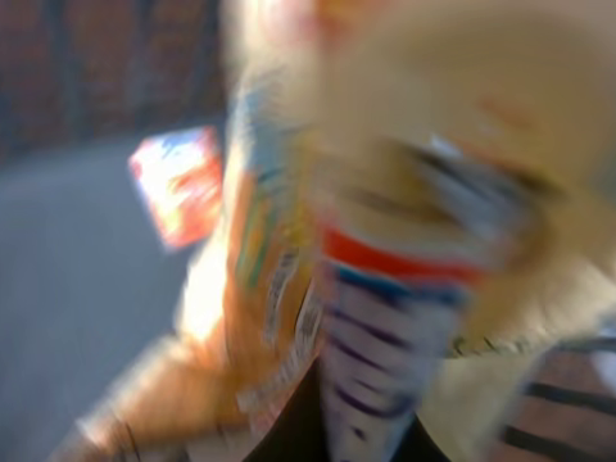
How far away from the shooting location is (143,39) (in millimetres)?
233

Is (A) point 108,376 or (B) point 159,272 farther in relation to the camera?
(B) point 159,272

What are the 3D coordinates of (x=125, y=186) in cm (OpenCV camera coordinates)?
(-13.6, -3.3, 32.4)

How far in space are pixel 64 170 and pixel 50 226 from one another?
4.2cm

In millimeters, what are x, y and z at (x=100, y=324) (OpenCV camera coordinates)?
(-142, 64, 297)

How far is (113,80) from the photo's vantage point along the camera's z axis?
25.6 centimetres

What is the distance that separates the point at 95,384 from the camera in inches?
11.34

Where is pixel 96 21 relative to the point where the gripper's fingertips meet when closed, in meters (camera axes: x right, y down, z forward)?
(-0.109, -0.135, 0.114)

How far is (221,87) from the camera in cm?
31.3

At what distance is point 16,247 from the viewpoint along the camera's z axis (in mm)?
288

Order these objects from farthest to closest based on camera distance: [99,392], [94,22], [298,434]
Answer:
[99,392]
[94,22]
[298,434]

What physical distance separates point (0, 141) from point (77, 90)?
0.061 m

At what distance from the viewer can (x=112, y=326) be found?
0.300 meters

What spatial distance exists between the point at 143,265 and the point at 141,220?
3.4 centimetres

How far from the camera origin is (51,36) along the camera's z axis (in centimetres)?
20.7

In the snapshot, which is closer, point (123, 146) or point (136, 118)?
point (136, 118)

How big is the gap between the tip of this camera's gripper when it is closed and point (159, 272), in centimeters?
25.4

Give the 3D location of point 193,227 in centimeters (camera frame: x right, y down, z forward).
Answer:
(-8.9, -0.3, 33.6)

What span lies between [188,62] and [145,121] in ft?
0.227

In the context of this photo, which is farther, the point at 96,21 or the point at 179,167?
the point at 179,167

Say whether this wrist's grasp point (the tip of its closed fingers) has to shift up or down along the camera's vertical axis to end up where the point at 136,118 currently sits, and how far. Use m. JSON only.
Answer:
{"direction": "up", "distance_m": 0.114}

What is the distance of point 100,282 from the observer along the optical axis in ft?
0.995

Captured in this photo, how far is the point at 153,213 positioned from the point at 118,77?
106 mm

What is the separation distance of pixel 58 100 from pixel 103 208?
85 mm

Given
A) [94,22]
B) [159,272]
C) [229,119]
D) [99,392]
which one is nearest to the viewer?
[94,22]

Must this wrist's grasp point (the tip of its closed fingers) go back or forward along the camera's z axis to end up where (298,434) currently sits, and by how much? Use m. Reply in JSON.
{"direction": "back", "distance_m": 0.034}

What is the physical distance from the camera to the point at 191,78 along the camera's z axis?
0.940ft
